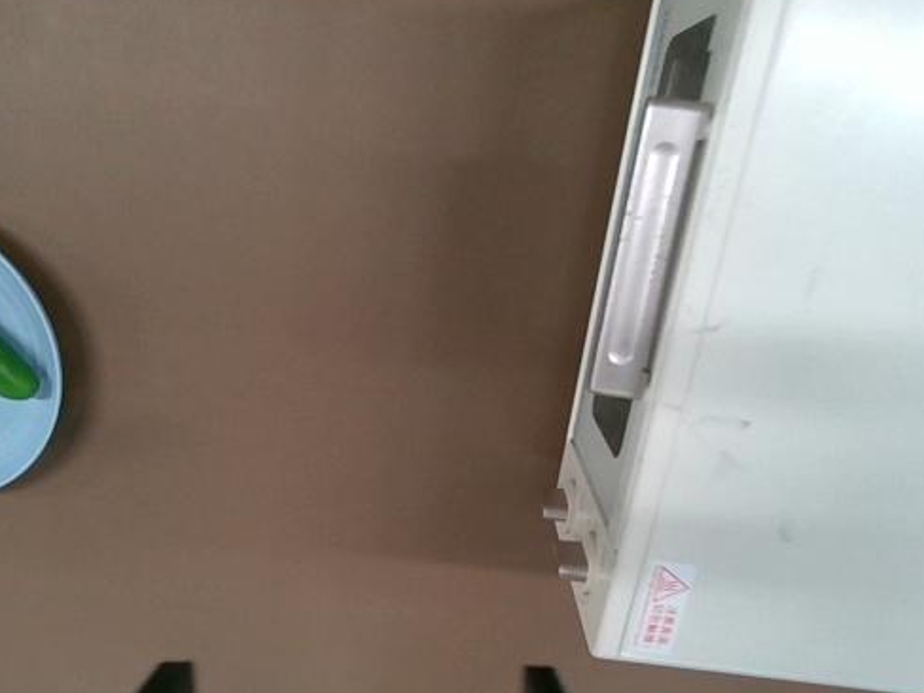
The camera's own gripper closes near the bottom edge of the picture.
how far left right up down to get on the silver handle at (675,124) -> right 11.9 centimetres / up 16.2 centimetres
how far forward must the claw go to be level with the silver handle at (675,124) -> 17.7 centimetres
